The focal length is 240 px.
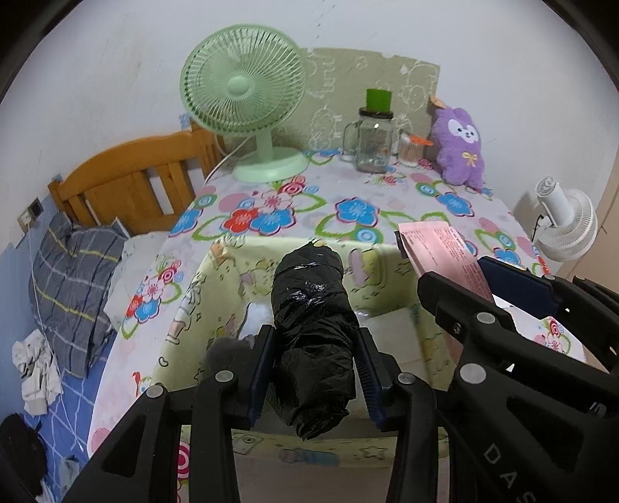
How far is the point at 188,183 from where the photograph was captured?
63.4 cm

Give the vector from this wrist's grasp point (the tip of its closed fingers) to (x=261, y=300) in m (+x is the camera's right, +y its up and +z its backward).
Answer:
(-0.053, 0.004, -0.112)

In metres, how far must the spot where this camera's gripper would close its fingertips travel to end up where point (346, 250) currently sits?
0.080

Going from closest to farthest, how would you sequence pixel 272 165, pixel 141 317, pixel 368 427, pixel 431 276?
pixel 431 276 < pixel 368 427 < pixel 141 317 < pixel 272 165

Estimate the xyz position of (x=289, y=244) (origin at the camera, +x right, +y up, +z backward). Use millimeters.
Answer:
(-18, 21, -189)

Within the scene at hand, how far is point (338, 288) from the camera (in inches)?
4.92

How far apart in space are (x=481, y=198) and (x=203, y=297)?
0.578 metres

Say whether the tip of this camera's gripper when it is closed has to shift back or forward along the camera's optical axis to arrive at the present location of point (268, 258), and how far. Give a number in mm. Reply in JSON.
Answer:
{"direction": "forward", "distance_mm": 69}

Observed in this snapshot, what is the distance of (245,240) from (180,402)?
14.6 centimetres

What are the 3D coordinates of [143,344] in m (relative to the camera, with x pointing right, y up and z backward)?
(-0.205, -0.090, -0.225)

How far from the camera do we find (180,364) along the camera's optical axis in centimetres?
13.3

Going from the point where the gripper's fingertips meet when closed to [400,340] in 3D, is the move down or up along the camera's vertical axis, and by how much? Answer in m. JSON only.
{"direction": "down", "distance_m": 0.021}

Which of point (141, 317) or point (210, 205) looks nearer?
point (141, 317)

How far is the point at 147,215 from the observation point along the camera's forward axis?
70.4 cm

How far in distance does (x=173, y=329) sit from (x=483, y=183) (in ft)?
2.178

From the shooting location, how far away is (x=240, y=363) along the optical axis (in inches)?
3.30

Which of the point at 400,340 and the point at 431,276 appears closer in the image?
the point at 431,276

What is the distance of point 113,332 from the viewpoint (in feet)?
1.742

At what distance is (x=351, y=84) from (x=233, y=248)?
1.713ft

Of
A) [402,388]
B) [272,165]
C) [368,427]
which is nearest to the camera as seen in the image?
[402,388]

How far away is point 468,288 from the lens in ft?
0.346

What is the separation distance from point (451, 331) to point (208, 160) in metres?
0.668

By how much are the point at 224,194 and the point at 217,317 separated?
1.087ft

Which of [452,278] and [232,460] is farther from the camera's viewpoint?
[452,278]

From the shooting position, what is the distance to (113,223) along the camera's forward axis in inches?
26.53

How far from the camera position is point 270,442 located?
9.9 centimetres

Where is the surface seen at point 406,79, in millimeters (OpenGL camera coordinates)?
(233, 472, -409)
